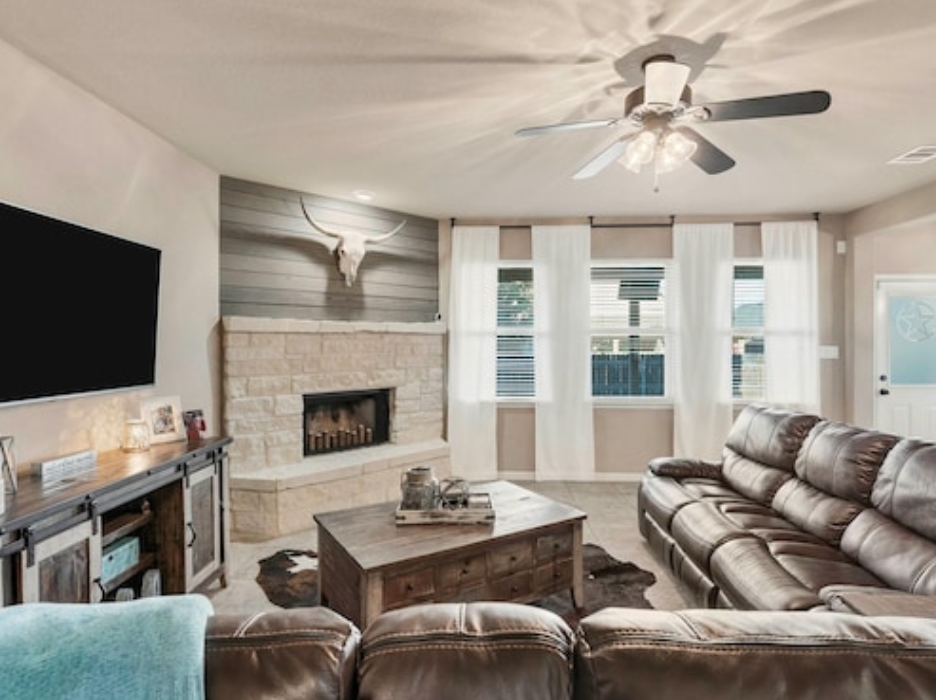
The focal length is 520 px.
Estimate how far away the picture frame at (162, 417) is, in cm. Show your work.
Edge pixels: (159, 397), (165, 442)
Actual size ~ 26.2 cm
Size in pixels = sqrt((165 - 159)**2 + (442 - 397)**2) = 45 px
Depth = focal length * actual size / size in pixels = 520 * 26.2 / 45 = 302.8 cm
